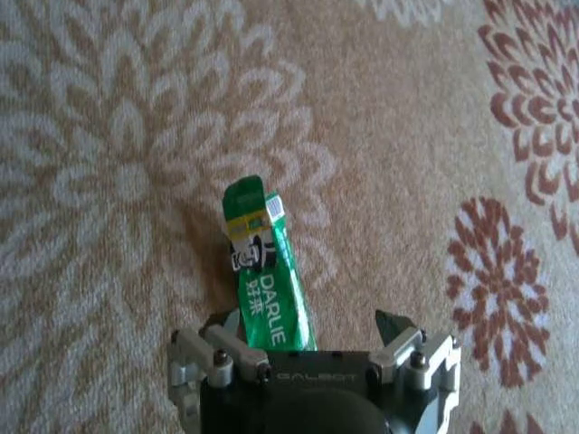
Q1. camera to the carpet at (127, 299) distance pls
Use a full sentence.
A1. In this image, the depth of the carpet at (127, 299) is roughly 25.2 cm.

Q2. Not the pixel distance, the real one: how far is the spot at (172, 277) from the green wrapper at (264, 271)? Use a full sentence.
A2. The real-world distance between the spot at (172, 277) and the green wrapper at (264, 271) is approximately 8.4 cm.

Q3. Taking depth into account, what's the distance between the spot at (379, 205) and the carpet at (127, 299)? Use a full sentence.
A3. Measured point to point, the spot at (379, 205) and the carpet at (127, 299) are 28.8 cm apart.

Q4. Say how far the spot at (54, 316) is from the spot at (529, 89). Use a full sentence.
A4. From the spot at (54, 316) to the spot at (529, 89) it is 76.8 cm.

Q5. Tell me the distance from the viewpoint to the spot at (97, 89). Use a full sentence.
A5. The spot at (97, 89) is at a depth of 27.7 cm.

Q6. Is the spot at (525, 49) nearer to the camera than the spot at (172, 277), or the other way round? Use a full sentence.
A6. The spot at (172, 277) and the spot at (525, 49) differ in depth, and the closer of them is the spot at (172, 277).

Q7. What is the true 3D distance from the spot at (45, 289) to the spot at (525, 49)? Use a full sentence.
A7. The spot at (525, 49) lies at a distance from the spot at (45, 289) of about 81.4 cm.

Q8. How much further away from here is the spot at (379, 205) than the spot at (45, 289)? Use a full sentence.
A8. The distance from the camera to the spot at (379, 205) minus the distance to the spot at (45, 289) comes out to 14.0 cm.

